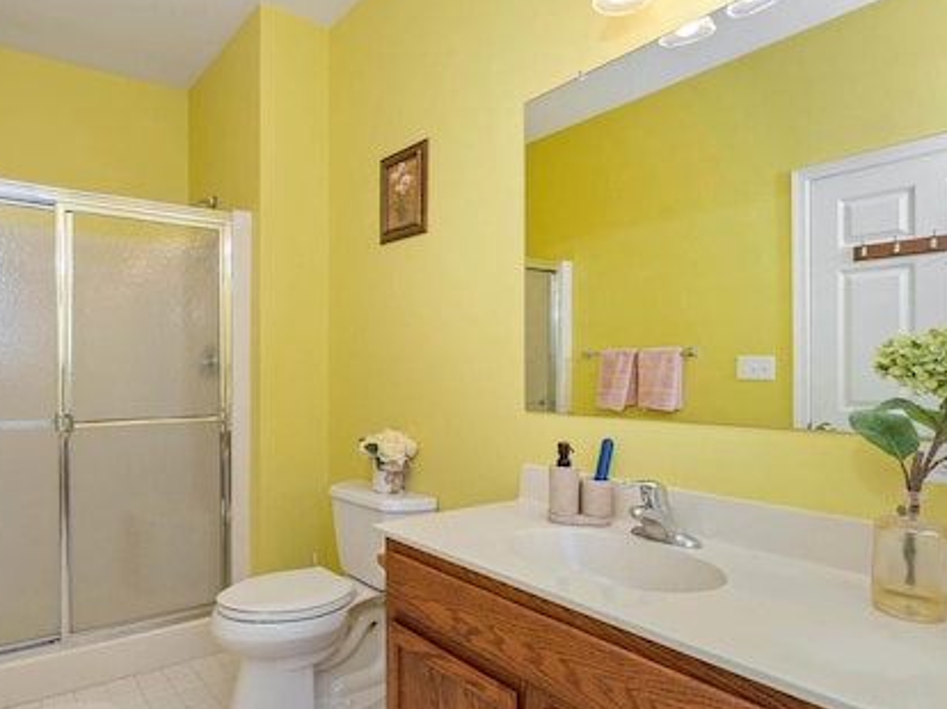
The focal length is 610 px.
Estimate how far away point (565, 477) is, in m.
1.402
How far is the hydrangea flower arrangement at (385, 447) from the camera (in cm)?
203.9
